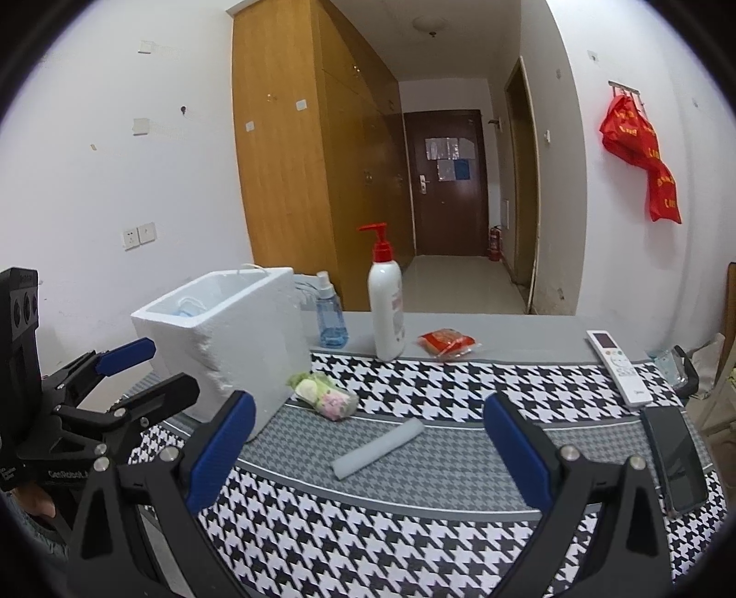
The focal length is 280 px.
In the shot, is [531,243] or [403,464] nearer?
[403,464]

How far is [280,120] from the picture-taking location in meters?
1.245

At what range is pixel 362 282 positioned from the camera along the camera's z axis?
6.346 feet

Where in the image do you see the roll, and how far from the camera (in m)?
(378, 449), 0.265 m

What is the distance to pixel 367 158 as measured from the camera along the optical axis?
75.65 inches

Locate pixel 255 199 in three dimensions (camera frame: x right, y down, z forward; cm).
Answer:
(-67.6, -68.3, 150.4)

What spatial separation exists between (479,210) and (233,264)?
3.147 m

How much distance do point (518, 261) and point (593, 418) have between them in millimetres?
2668

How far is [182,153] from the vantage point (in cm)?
103.0

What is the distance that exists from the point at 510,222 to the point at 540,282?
1.249 meters

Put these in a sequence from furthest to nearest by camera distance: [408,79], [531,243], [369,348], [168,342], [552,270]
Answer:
[408,79], [531,243], [552,270], [369,348], [168,342]

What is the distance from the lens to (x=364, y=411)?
0.333 m

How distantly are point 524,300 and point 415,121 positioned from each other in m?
2.709

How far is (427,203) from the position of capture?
11.716 feet

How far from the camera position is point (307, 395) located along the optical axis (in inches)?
13.24

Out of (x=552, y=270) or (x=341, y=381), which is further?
(x=552, y=270)

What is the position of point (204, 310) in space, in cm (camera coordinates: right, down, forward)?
(-25.6, -0.4, 38.8)

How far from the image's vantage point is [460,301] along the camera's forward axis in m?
2.385
